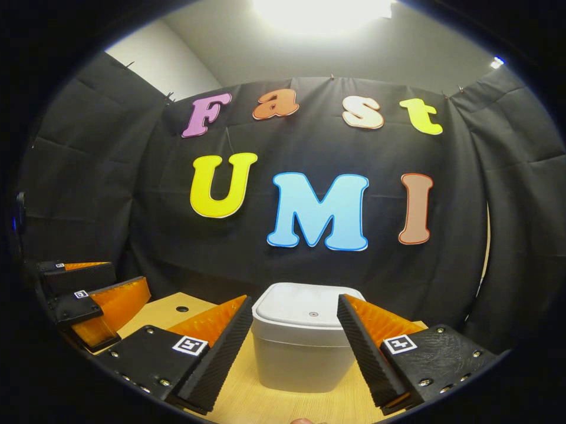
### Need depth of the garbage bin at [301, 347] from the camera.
0.192 meters

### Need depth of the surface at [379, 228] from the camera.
0.579 meters

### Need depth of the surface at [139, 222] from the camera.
0.769 meters

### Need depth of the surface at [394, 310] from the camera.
0.550 meters

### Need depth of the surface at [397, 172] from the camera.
0.580 meters

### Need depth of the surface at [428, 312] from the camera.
0.505 meters

